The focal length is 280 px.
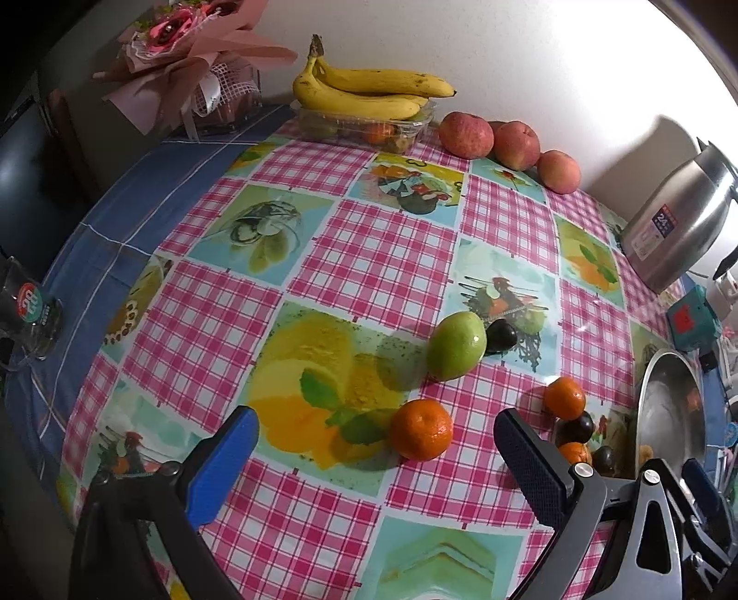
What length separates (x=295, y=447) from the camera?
173 mm

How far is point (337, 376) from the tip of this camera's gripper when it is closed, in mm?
72

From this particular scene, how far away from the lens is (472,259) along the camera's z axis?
25.5cm

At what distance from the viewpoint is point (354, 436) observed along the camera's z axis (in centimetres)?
18.0

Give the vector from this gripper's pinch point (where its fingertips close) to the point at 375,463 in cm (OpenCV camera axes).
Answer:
(0.1, 5.8, 4.3)

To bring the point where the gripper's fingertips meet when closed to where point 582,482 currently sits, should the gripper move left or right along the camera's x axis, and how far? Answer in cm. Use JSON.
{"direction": "right", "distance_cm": 6.2}

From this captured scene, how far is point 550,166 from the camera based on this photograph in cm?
31.2

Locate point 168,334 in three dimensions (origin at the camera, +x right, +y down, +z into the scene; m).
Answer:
(-0.176, 0.008, 0.196)

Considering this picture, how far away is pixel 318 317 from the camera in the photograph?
0.707ft

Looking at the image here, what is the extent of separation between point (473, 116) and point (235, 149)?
1.128 ft

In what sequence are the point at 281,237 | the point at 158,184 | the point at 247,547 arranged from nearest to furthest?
the point at 247,547, the point at 281,237, the point at 158,184

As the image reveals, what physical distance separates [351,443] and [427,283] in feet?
0.470

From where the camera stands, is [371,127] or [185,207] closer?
[185,207]

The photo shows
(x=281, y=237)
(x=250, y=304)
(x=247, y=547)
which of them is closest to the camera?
(x=247, y=547)

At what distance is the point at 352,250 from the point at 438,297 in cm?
8.7

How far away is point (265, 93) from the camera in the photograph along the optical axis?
0.374m

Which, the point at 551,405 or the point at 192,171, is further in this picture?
the point at 192,171

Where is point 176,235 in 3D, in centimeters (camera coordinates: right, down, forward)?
(-21.5, -9.7, 24.3)

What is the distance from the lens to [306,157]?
306 millimetres

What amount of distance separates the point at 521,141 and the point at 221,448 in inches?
18.11

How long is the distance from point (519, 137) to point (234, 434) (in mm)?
456

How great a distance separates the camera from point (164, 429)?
16.3 cm

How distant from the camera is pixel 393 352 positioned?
20.9cm

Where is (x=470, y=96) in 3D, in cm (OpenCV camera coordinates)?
(15.0, -35.3, 31.3)

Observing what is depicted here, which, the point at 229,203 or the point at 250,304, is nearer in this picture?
the point at 250,304

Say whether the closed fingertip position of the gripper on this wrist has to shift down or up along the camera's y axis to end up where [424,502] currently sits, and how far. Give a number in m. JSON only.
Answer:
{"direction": "down", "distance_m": 0.085}

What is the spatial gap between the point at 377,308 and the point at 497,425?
141 mm
